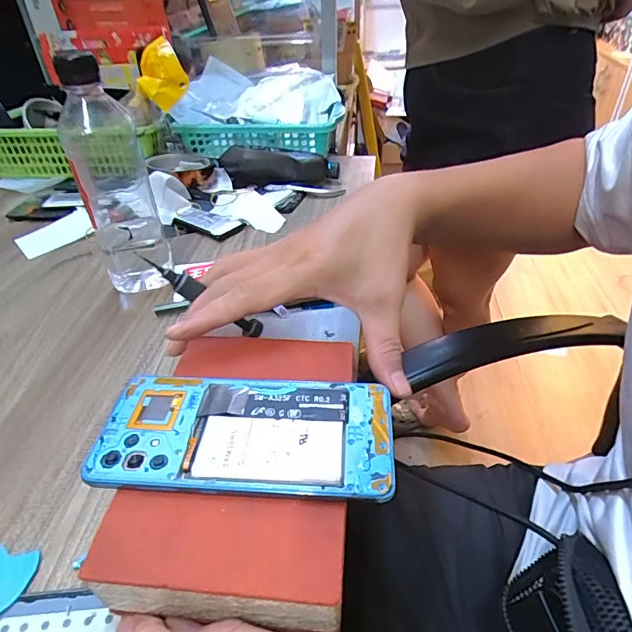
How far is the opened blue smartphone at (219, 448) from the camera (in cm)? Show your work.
Edge pixels: (92, 446), (395, 462)
Real size across the view ≈ 16.7 cm
Size in the image = √((395 - 92)² + (462 - 446)²) = 303 px
Focal length ≈ 450 px
Depth = focal length · real size / size in the image = 450 · 16.7 / 303 = 24.8 cm
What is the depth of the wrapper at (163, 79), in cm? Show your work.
Edge pixels: (142, 53), (184, 96)
Real size across the view ≈ 7.4 cm
Size in the image = √((184 - 142)² + (96 - 53)²) = 60 px
Depth = focal length · real size / size in the image = 450 · 7.4 / 60 = 55.5 cm
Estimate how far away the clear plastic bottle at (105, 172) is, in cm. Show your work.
Edge pixels: (73, 49), (143, 292)
Real size across the view ≈ 22.5 cm
Size in the image = √((143 - 73)² + (292 - 49)²) = 253 px
Depth = focal length · real size / size in the image = 450 · 22.5 / 253 = 40.0 cm
